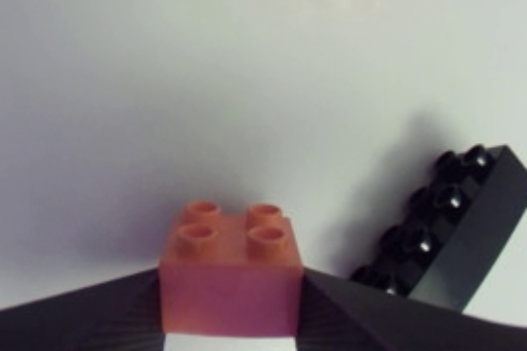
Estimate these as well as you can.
Could you tell me the width of the small orange plastic brick near (228, 268) (centimetres)?
3.3
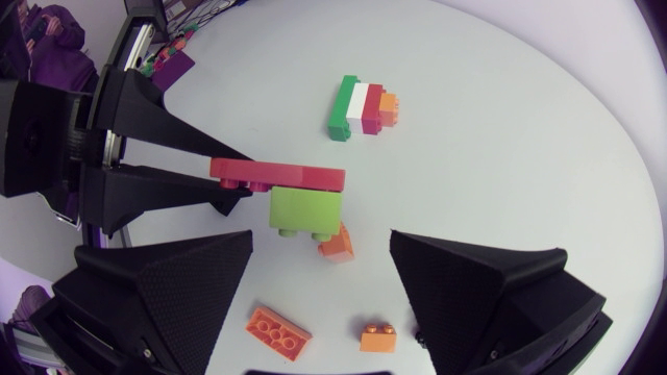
Could you tell me the width of the green brick near (304, 208) (centimetres)?
1.8
